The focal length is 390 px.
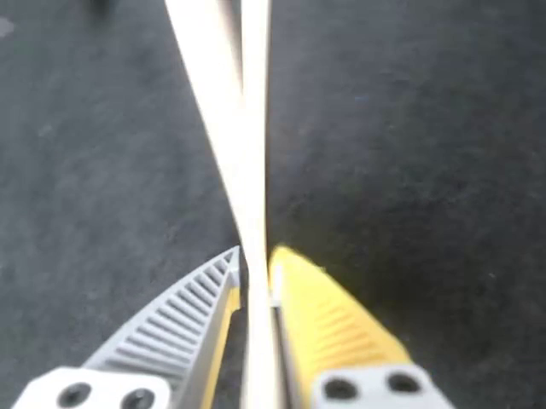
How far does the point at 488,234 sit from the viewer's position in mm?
100

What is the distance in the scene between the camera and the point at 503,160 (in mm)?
93

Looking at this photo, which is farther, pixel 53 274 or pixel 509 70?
pixel 53 274

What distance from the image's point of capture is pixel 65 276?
112 mm

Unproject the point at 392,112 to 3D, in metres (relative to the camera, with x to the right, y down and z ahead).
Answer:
(0.030, -0.020, 0.091)

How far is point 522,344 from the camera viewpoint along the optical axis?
4.24 inches

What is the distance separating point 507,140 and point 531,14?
2.7 cm

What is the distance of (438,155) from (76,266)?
0.333ft

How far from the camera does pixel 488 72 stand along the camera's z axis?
0.286ft

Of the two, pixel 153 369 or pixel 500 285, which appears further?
pixel 500 285

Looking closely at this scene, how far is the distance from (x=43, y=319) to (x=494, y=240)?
129 millimetres

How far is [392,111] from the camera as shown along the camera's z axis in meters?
0.091

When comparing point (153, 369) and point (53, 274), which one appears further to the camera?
point (53, 274)

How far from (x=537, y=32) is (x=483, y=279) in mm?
61

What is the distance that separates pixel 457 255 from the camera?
0.335 ft

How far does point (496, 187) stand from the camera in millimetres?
96

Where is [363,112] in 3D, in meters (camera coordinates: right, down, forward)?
(0.023, -0.020, 0.092)

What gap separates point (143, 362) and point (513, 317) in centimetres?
9.6

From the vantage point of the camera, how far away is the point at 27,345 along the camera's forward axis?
120mm

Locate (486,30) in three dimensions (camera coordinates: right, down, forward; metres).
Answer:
(0.049, -0.037, 0.085)
